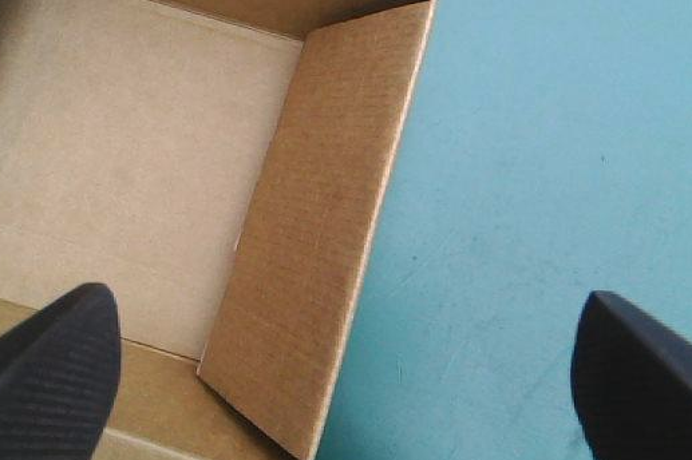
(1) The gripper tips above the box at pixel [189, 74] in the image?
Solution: No.
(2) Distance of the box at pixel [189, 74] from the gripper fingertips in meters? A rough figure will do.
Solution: Roughly 0.27 m.
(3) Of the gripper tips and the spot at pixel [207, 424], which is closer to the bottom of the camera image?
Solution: The spot at pixel [207, 424].
